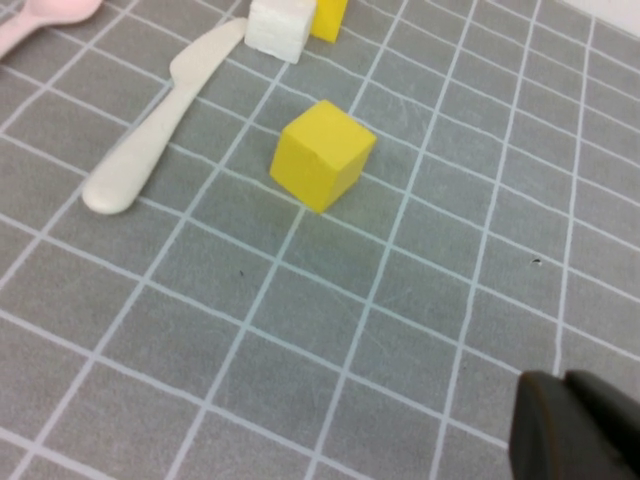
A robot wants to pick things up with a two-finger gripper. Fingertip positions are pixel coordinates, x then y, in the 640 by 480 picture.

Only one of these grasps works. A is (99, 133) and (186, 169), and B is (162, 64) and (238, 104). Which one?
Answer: A

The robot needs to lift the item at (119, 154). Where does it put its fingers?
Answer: [[101, 136], [181, 168]]

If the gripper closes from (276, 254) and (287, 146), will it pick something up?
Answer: No

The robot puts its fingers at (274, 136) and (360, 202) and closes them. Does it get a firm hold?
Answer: Yes

